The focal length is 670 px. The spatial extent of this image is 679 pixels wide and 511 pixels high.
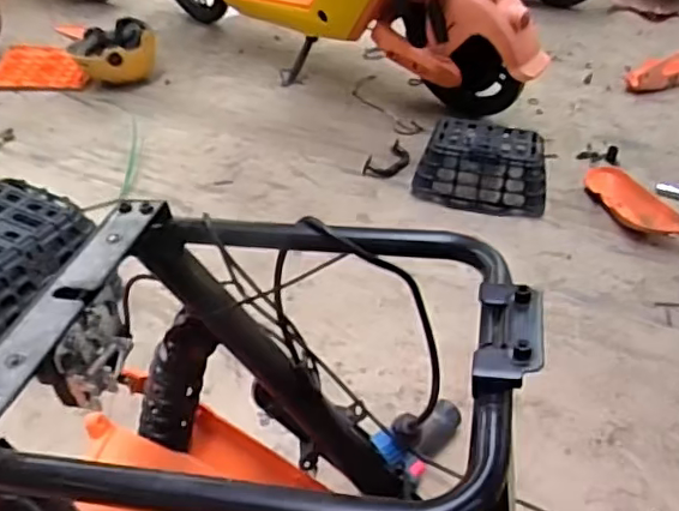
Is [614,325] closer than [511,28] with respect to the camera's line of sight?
Yes

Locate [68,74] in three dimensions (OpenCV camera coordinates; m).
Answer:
(-0.848, -0.566, 2.148)

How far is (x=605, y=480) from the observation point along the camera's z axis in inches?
40.28

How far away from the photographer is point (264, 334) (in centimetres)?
52.4

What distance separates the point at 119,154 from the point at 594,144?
130.9 cm

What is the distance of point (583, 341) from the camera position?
1.275 m

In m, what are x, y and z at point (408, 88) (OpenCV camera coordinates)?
(0.220, -0.532, 2.156)

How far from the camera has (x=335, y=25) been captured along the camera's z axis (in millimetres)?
1987

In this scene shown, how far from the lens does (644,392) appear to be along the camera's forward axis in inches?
46.23

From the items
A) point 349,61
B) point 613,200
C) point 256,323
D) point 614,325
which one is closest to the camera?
point 256,323

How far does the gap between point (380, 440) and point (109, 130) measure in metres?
1.553

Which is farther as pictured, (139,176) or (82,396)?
(139,176)

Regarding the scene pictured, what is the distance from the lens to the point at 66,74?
2144mm

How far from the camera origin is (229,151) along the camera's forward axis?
1803 millimetres

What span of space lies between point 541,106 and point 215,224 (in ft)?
6.104

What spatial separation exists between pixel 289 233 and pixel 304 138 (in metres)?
1.466

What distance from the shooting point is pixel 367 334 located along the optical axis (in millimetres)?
1273

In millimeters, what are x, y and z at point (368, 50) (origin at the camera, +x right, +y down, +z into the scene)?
(101, -698, 2319)

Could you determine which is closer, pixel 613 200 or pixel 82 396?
pixel 82 396

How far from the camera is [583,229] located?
1.563 meters

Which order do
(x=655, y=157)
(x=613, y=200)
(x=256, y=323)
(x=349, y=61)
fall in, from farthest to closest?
(x=349, y=61) > (x=655, y=157) > (x=613, y=200) > (x=256, y=323)

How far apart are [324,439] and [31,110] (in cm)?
175.4

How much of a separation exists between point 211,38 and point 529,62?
1.279 metres
